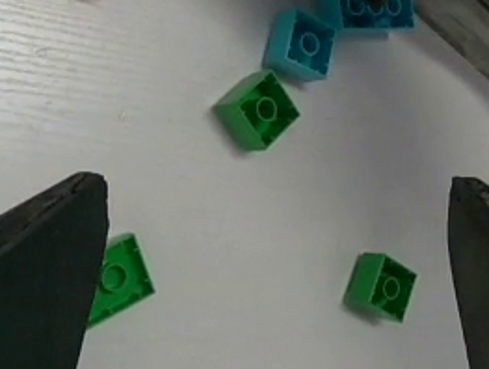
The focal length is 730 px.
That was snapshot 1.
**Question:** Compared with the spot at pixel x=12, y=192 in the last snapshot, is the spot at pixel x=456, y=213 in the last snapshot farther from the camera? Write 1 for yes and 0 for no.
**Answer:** 0

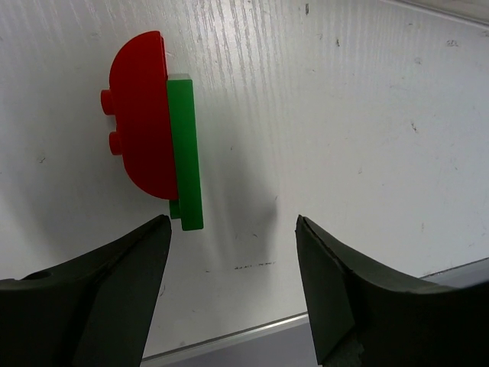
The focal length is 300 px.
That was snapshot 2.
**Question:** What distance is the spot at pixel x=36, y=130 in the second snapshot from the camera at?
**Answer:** 13.1 centimeters

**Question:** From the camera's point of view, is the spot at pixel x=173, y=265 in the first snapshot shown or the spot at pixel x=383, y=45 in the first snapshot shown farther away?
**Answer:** the spot at pixel x=383, y=45 in the first snapshot shown

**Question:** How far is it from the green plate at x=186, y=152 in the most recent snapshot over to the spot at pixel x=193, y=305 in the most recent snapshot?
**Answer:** 11.8 centimeters

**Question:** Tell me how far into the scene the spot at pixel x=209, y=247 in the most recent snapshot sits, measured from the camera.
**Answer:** 17.7 centimeters

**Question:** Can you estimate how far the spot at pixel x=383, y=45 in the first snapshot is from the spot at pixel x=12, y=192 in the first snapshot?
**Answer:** 25.4 centimeters

